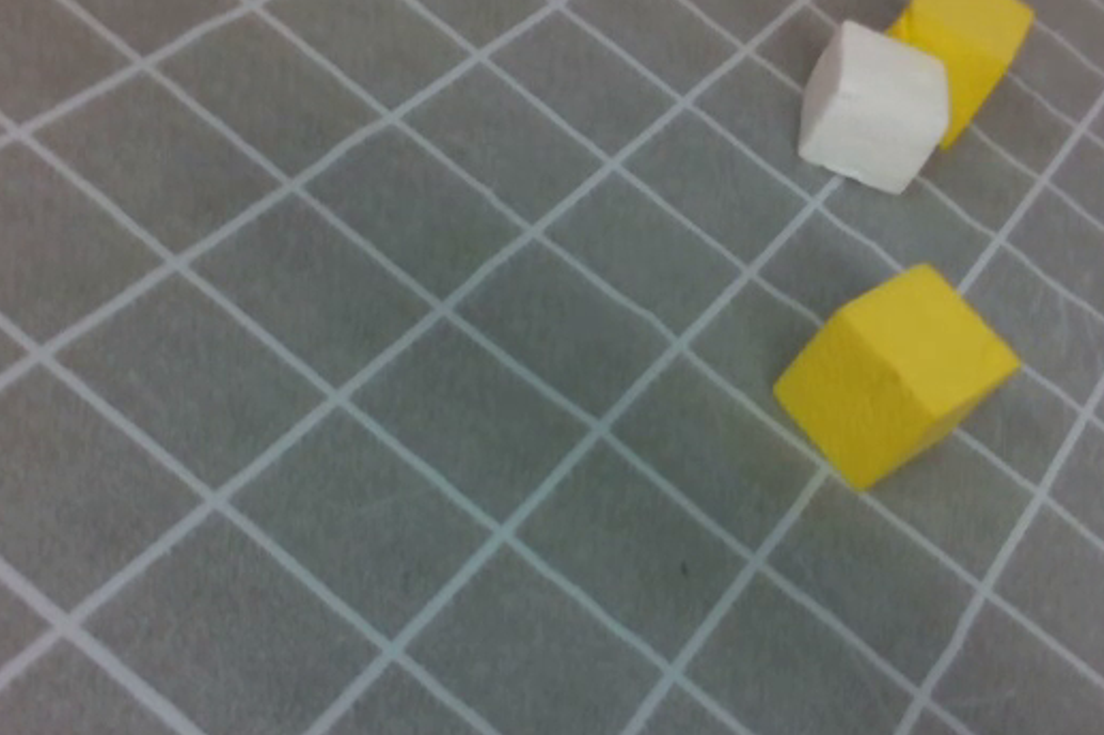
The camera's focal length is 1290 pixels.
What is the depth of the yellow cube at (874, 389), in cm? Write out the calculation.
Actual span ~ 4.9 cm
Edges: (816, 444), (966, 304)
Span in the image = sqrt((966 - 816)**2 + (444 - 304)**2) = 205 px
Depth = focal length * actual span / span in the image = 1290 * 4.9 / 205 = 30.8 cm
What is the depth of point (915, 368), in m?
0.304
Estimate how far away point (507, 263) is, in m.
0.329
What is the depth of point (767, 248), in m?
0.362
